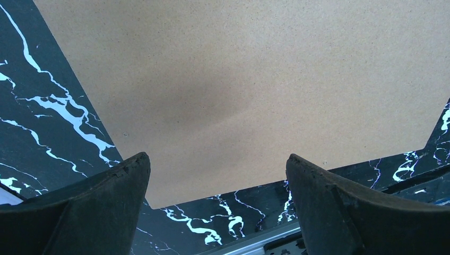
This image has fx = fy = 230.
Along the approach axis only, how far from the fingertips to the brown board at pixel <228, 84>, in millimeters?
59 mm
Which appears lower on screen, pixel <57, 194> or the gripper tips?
pixel <57, 194>
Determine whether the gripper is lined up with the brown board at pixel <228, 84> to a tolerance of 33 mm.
yes
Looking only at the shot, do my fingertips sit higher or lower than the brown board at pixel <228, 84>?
lower
